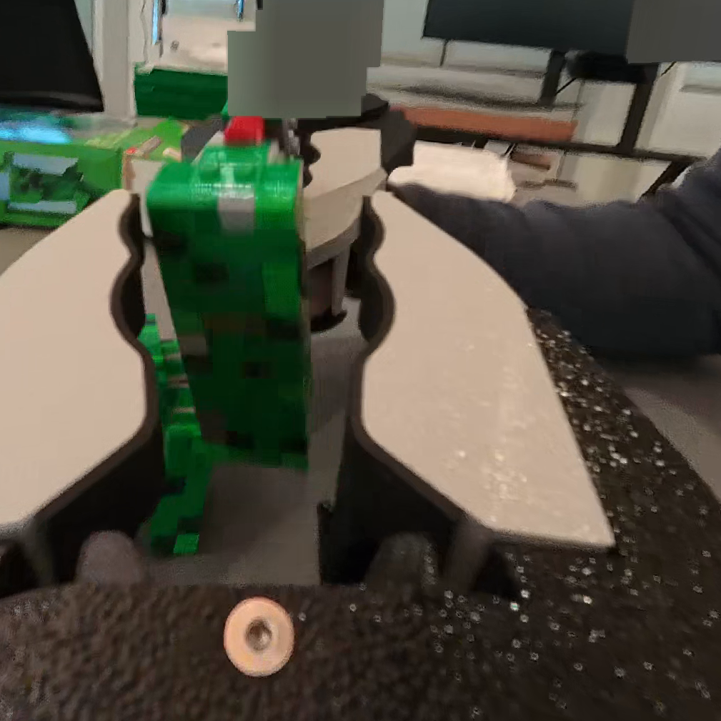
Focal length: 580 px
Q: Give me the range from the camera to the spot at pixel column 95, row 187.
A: 17.1in.
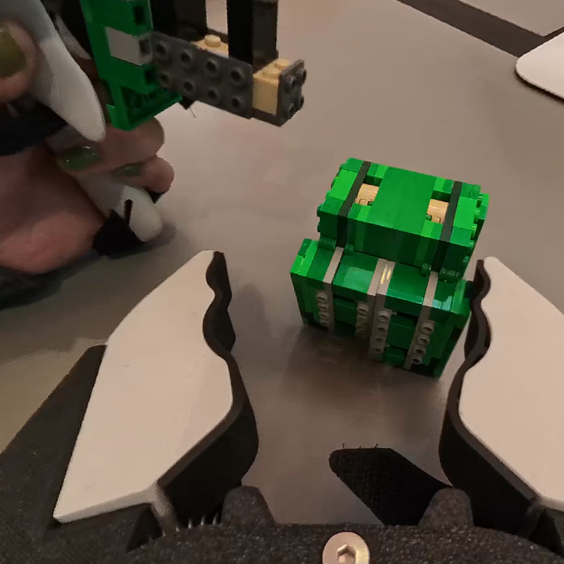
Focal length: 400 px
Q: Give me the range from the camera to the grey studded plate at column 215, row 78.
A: 4.9in.
